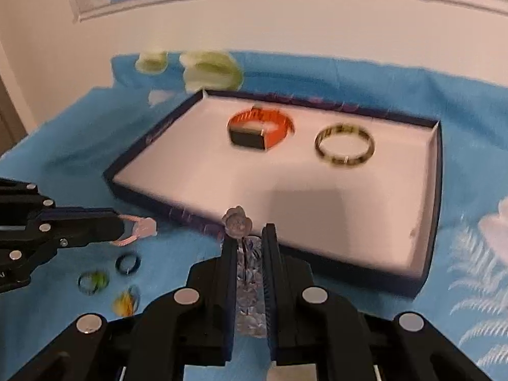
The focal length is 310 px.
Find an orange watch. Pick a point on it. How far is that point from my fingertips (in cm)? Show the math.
Where the fingertips would meet: at (249, 245), depth ≈ 12.9 cm
Orange watch: at (274, 132), depth ≈ 32.1 cm
Ahead = object depth - fingertip depth = 32.1 - 12.9 = 19.2 cm
Right of the fingertips ≈ 2.7 cm
Down from the fingertips ≈ -6.5 cm
Straight-line distance = √(ahead² + right² + down²) = √(19.2² + 2.7² + (-6.5)²) = 20.4 cm
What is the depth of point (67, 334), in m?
0.059
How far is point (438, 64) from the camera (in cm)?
32.3
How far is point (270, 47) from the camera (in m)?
0.435
